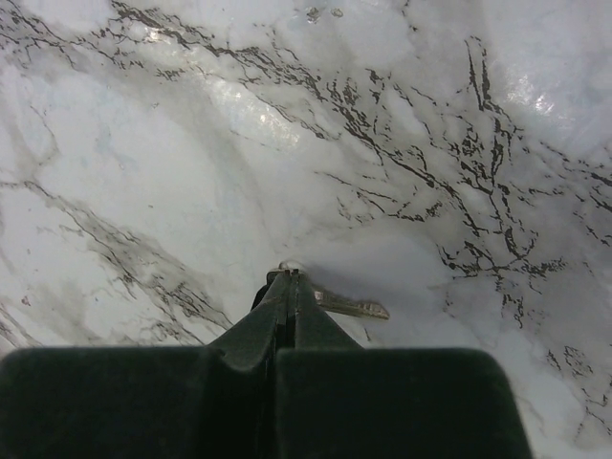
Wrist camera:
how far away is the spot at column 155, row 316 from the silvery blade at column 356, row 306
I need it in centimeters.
Close to 11.2 cm.
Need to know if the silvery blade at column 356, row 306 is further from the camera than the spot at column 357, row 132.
yes
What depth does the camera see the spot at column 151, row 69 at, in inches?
5.6 in from the camera.
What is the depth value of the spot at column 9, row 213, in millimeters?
It's roughly 206 mm from the lens.
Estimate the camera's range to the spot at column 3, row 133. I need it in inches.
Estimated at 7.2 in.
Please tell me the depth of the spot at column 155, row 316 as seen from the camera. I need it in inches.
Looks like 7.9 in.
